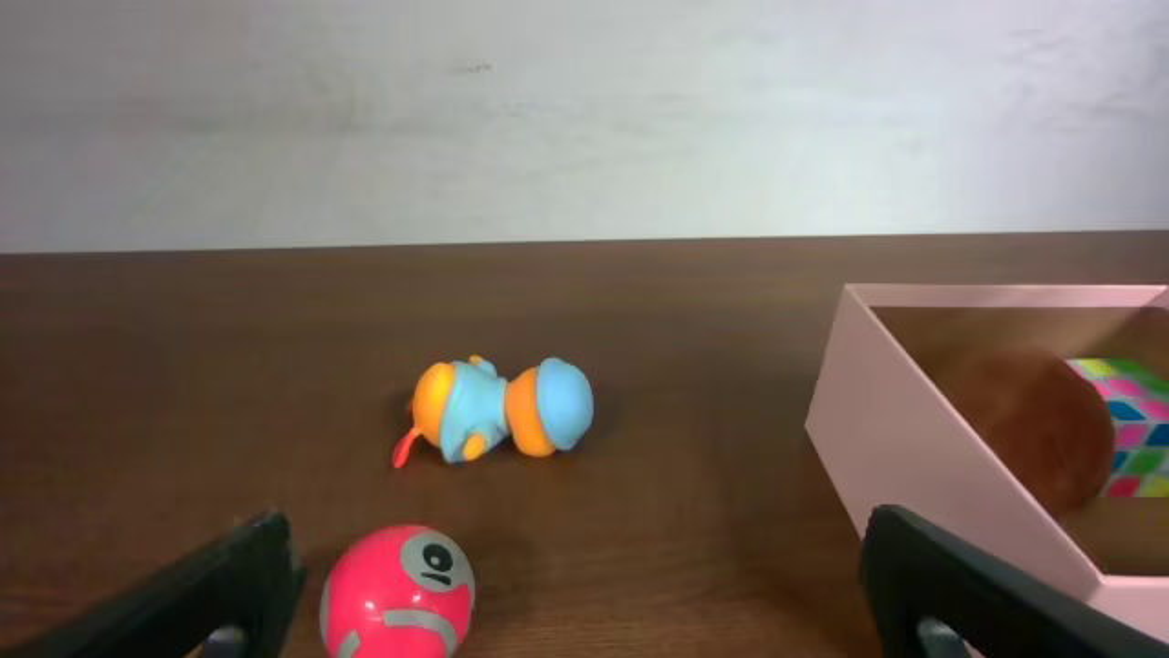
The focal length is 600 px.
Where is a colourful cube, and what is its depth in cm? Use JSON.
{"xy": [1135, 393], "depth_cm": 31.9}
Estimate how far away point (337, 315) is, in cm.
48.9
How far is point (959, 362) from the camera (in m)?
0.33
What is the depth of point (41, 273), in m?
0.55
